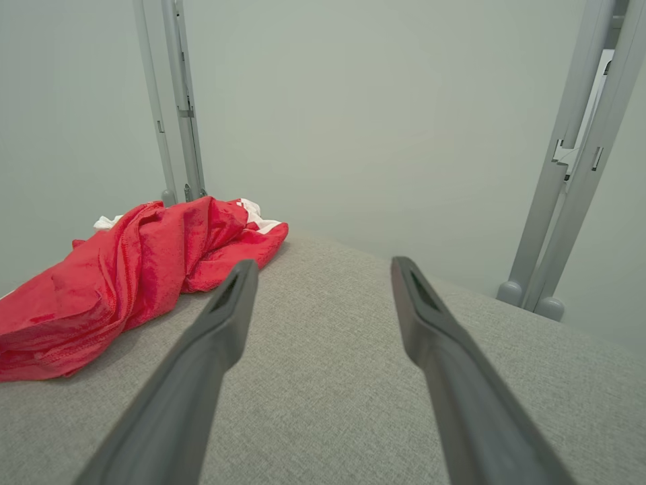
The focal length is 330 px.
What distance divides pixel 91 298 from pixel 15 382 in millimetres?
81

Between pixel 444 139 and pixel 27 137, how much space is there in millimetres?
952

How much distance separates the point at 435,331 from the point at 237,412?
18.9cm

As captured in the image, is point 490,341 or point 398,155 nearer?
point 490,341

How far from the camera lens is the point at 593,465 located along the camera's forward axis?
0.196 meters

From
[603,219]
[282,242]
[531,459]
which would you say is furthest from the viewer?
[603,219]

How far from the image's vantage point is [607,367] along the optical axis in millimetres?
281

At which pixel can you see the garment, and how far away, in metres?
(129, 277), 0.296 metres

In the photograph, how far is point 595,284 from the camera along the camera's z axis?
0.552 m

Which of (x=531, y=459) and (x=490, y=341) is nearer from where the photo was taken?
(x=531, y=459)

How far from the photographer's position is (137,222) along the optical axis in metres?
0.326

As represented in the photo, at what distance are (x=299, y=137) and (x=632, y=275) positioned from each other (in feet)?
2.319

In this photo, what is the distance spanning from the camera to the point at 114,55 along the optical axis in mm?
837

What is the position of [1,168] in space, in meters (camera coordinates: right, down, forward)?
(-0.763, -0.177, 0.735)

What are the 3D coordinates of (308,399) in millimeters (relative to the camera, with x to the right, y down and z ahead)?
(-10, 110, 231)

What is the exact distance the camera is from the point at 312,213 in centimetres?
89.7

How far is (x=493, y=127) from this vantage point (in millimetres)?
579

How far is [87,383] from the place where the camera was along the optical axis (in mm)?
243
